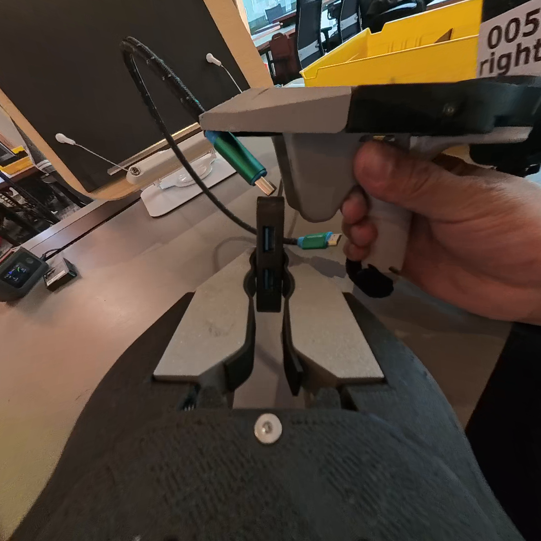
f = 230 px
[request] How far away from the viewer does the yellow bin at column 395, row 58 sit? I need it in inches.
[reply] 10.7in.
[request] What is the Euclidean distance between the yellow bin at column 395, row 58 and the table at column 132, row 292? I need it in inches.
[reply] 16.9in.
[request] If I'm looking through this camera, how far away is the surface at column 499, row 149? I need it in inches.
[reply] 5.3in.
[request] How far is the black switch at column 270, row 254 from me, looking through this camera? I need it in inches.
[reply] 4.5in.
[request] What is the depth value of the table at column 132, row 292? I need it in inches.
[reply] 11.3in.
[request] Depth reading at the surface at column 344, row 408? I need it in inches.
[reply] 2.4in.
[request] i need the depth for the surface at column 326, row 336
I need it in inches.
[reply] 3.0in.
[request] Has the surface at column 175, row 372 got more than 1.3in of space between it and the camera? Reply YES or NO.
[reply] YES.
